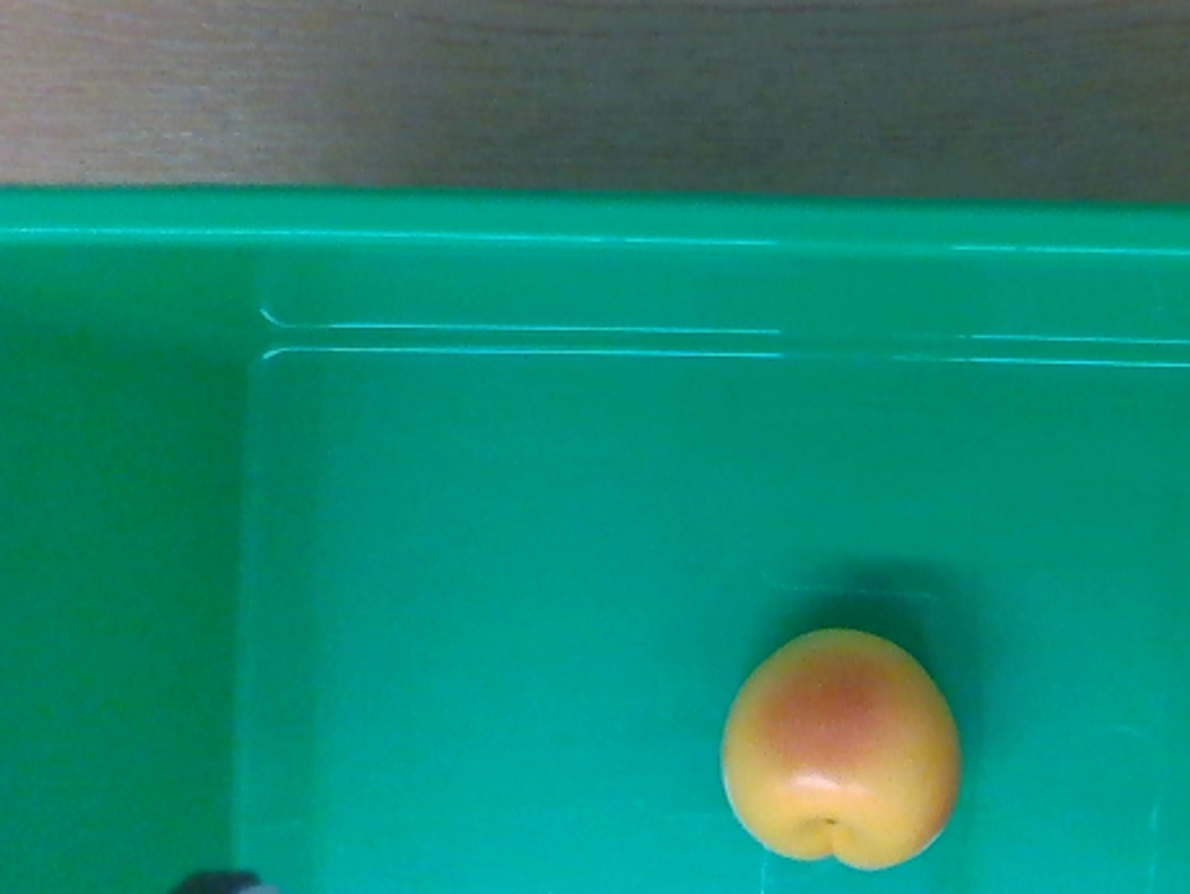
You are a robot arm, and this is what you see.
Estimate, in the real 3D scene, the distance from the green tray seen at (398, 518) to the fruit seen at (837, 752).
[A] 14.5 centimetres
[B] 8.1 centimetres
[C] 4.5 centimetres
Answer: A
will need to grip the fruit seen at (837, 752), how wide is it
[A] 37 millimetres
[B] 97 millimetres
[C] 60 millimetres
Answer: C
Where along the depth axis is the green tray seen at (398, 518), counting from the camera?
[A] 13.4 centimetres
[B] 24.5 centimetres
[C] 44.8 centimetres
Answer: C
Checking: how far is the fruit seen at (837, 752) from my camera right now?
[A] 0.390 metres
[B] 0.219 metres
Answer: A
